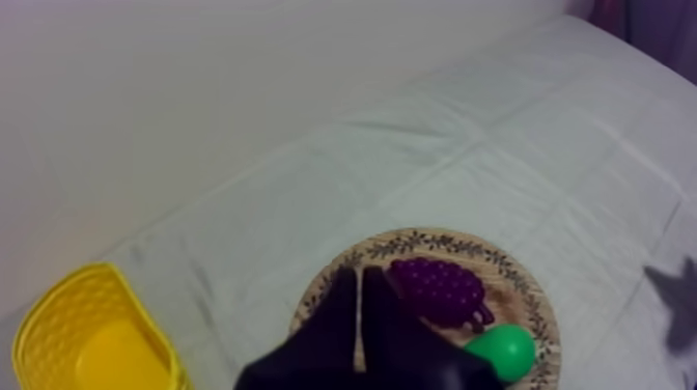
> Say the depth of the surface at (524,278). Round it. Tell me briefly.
Measured from the camera, the surface at (524,278) is 0.47 m away.
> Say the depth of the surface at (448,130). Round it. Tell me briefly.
Measured from the camera, the surface at (448,130) is 0.68 m away.
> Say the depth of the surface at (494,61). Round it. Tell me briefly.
Measured from the camera, the surface at (494,61) is 0.82 m away.
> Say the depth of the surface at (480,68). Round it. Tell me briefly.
Measured from the camera, the surface at (480,68) is 0.80 m away.
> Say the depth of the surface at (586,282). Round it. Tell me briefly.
Measured from the camera, the surface at (586,282) is 0.47 m away.
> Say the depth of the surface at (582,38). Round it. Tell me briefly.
Measured from the camera, the surface at (582,38) is 0.91 m away.
